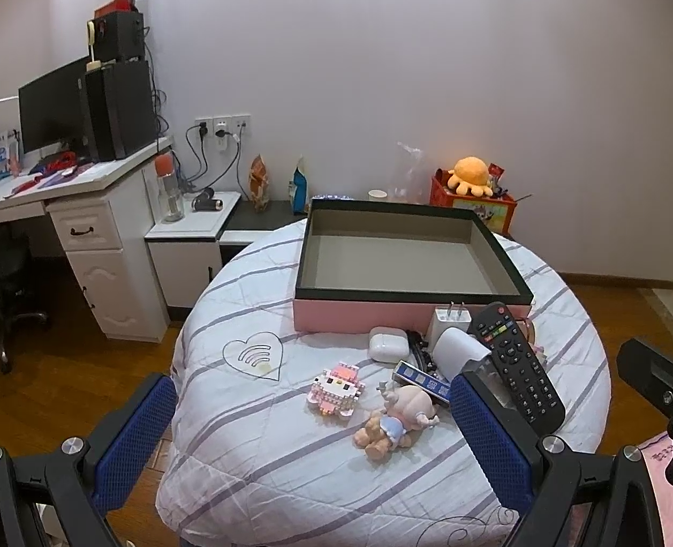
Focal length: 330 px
Input: Distance of the spot at pixel column 160, row 262 from the lens? Report lengths in cm. A rough figure will do. Just the number.
Output: 115
Input: How far back from the lens is the round tabletop @ column 264, row 463? Report lengths in cm. A rough figure will do. Just the number.
Output: 24
Input: Measure how far the round tabletop @ column 264, row 463 and the bare box @ column 403, row 259 are from each other. Report lengths in cm. A rough figure will do. Just the number.
Output: 35
Input: Depth estimate for the bare box @ column 403, row 259, please. Report lengths in cm. A rough figure will do. Just the number.
Output: 49
